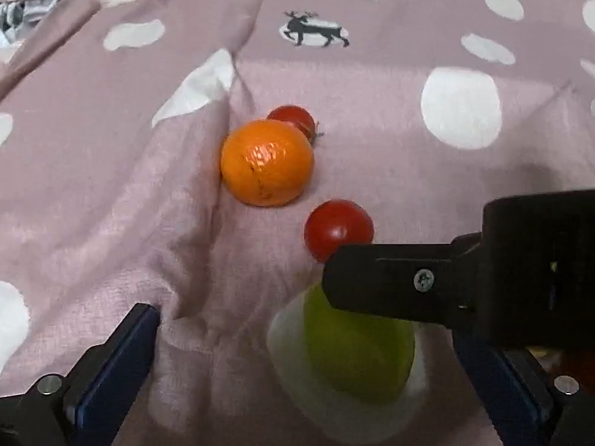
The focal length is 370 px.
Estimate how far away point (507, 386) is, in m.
0.071
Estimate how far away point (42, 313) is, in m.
0.129
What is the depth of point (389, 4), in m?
0.415
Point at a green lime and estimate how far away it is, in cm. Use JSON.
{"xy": [363, 356], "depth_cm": 10.7}
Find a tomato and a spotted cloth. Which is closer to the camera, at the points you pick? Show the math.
Tomato: at (336, 223), depth ≈ 15.2 cm
Spotted cloth: at (460, 42), depth ≈ 35.8 cm
Comparison: 15.2 < 35.8
Answer: tomato
